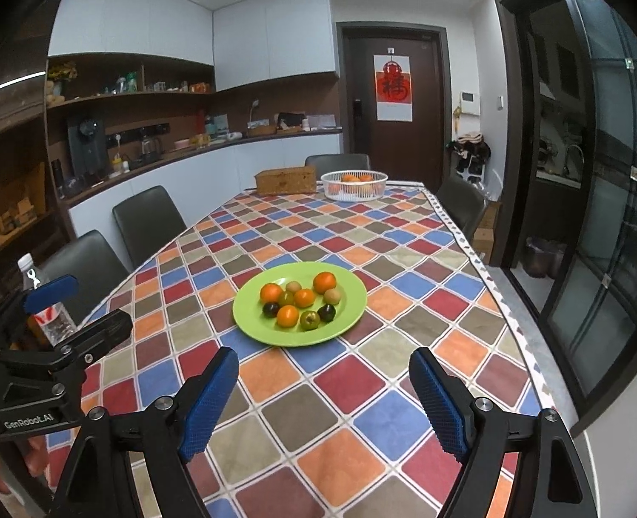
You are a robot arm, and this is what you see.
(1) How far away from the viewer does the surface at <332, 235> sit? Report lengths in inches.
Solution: Estimated at 26.5 in.
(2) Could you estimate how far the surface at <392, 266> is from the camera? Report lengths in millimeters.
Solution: Depth: 521 mm.
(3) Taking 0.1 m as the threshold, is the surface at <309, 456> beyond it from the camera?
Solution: yes
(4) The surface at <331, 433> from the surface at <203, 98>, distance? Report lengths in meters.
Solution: About 2.578 m, straight-line.
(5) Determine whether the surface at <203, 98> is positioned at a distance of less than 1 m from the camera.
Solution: no
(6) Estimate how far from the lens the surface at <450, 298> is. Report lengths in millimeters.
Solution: About 414 mm.
